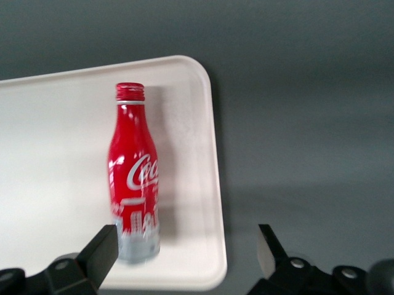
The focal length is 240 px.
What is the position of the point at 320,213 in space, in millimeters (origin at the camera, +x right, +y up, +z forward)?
(137, -74, 267)

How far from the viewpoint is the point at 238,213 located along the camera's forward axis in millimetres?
280

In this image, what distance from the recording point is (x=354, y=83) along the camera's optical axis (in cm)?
24.8

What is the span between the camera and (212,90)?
0.885 feet

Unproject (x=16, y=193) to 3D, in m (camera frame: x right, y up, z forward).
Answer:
(-0.248, -0.062, 0.317)

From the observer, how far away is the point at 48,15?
0.285 metres

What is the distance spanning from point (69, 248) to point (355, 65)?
411 mm

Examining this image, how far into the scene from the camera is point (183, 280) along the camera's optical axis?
11.59 inches

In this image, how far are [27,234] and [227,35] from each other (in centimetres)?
36.7

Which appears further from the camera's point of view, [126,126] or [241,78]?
[241,78]

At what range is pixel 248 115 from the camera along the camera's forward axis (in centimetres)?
26.7

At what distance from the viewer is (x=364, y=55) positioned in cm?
24.4

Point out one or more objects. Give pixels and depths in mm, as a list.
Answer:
- red bottle (133,175): 235 mm
- cream tray (56,122): 298 mm

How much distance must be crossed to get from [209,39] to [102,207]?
0.796 feet

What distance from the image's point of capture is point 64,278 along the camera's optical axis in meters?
0.087

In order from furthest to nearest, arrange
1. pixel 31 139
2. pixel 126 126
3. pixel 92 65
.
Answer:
pixel 31 139 > pixel 92 65 > pixel 126 126

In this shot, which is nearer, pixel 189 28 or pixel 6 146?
pixel 189 28

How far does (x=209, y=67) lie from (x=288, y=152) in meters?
0.130
